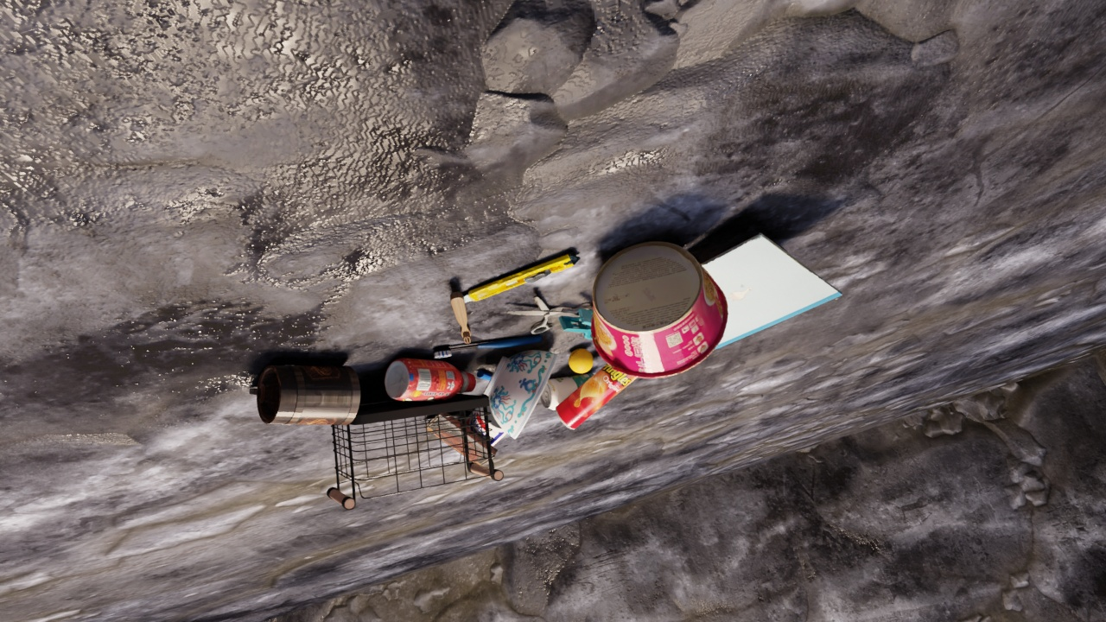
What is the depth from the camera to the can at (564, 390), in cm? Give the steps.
Edges: (549, 409), (587, 373)
Real size across the line of sight ≈ 9.3 cm
Apparent size = √((587 − 549)² + (409 − 373)²) = 52 px
Focal length ≈ 790 px
Distance = focal length × real size / apparent size = 790 × 9.3 / 52 = 141.3 cm
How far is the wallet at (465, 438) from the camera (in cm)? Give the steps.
Edges: (431, 417), (490, 459)
Real size across the line of sight ≈ 12.7 cm
Apparent size = √((490 − 431)² + (459 − 417)²) = 72 px
Distance = focal length × real size / apparent size = 790 × 12.7 / 72 = 139.3 cm
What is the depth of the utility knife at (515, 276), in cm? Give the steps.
Edges: (464, 298), (578, 256)
Real size across the line of sight ≈ 15.0 cm
Apparent size = √((578 − 464)² + (298 − 256)²) = 121 px
Distance = focal length × real size / apparent size = 790 × 15.0 / 121 = 97.9 cm
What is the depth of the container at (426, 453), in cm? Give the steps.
Edges: (328, 488), (496, 455)
Real size across the line of sight ≈ 25.6 cm
Apparent size = √((496 − 328)² + (488 − 455)²) = 171 px
Distance = focal length × real size / apparent size = 790 × 25.6 / 171 = 118.3 cm
